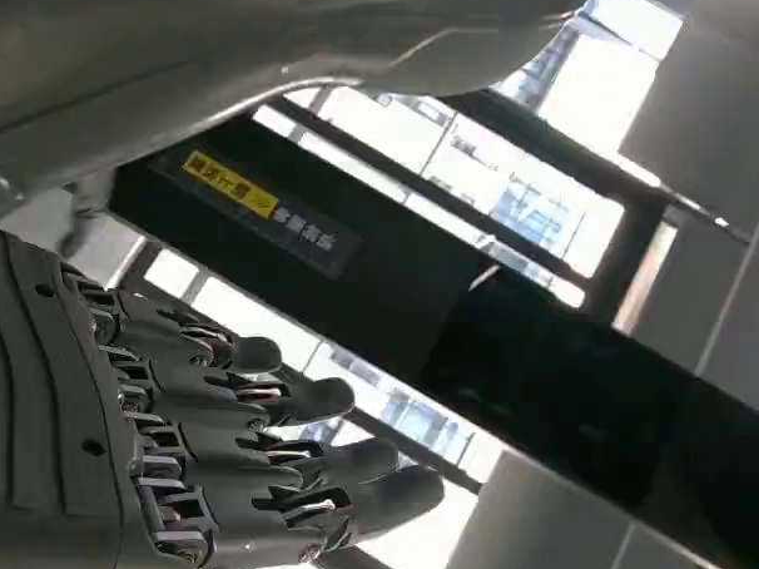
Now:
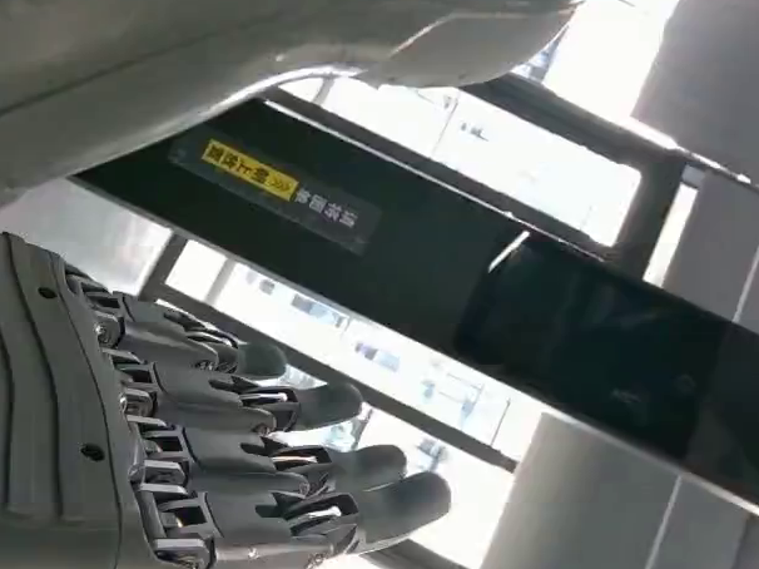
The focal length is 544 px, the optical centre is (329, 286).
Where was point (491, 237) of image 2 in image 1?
[466, 269]
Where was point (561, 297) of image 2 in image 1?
[531, 336]
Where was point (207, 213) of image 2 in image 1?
[183, 225]
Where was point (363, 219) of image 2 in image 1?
[341, 244]
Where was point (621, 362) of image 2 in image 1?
[585, 406]
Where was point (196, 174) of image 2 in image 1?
[175, 184]
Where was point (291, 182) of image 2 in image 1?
[271, 200]
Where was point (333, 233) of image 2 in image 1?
[309, 255]
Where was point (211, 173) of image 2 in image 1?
[191, 184]
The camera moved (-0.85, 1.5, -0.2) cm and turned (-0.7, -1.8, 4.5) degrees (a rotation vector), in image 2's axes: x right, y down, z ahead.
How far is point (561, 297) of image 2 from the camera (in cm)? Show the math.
In image 1: (531, 336)
Lens distortion: small
Without the rotation = (531, 336) rotated by (0.7, 1.8, -4.5) degrees = (554, 313)
Parallax in y = 313 - 297 = 16 px
Pixels from centre = 313 - 286 = 27 px
Depth = (focal length · move down - pixels from centre · move ahead) / parallax = (544 · 1.5 - 27 · (-0.2)) / 16 = (816 - (-5.4)) / 16 = 821.4 / 16 = 51.3 cm
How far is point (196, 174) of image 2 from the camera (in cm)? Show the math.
In image 1: (175, 184)
Lens distortion: small
Without the rotation = (175, 184) rotated by (0.7, 1.8, -4.5) degrees = (185, 190)
Parallax in y = 190 - 174 = 16 px
Pixels from centre = 190 - 286 = -96 px
Depth = (focal length · move down - pixels from centre · move ahead) / parallax = (544 · 1.5 - (-96) · (-0.2)) / 16 = (816 - 19.2) / 16 = 796.8 / 16 = 49.8 cm
